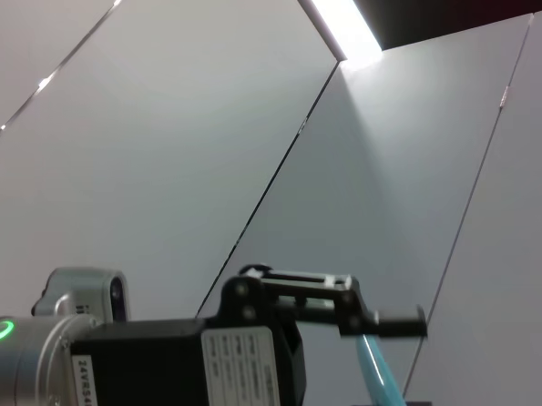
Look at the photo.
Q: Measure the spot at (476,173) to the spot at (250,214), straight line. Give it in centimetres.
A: About 40.6 cm.
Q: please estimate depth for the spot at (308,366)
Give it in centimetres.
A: About 69.8 cm.
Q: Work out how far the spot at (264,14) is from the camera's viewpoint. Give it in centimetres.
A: About 105.6 cm.
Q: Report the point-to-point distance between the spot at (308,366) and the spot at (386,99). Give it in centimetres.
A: About 52.9 cm.
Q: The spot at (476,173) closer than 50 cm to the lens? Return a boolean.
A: False
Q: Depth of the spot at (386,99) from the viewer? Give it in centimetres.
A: About 100.9 cm.
